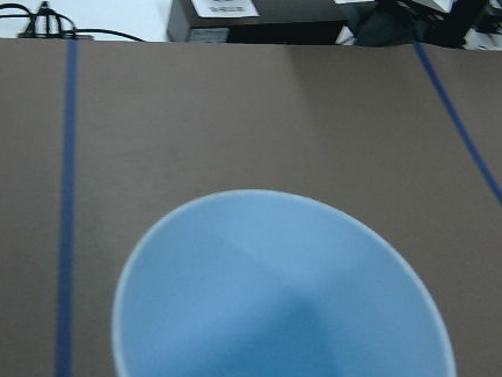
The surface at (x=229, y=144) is zero centimetres above the tabletop.
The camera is thirty-seven centimetres above the tabletop.
